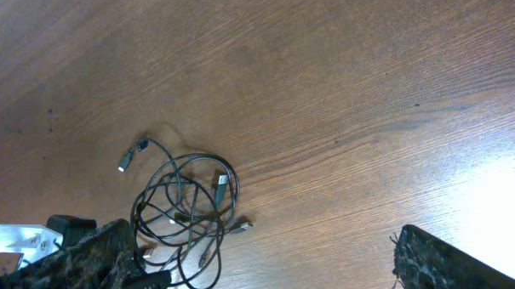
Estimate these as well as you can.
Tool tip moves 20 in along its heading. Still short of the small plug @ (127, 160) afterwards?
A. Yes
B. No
B
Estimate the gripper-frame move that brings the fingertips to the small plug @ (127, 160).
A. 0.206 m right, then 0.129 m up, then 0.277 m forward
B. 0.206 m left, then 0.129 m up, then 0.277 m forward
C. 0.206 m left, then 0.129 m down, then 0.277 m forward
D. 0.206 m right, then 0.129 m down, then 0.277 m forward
C
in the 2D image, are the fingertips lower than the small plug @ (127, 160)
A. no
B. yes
B
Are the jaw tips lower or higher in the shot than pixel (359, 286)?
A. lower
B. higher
B
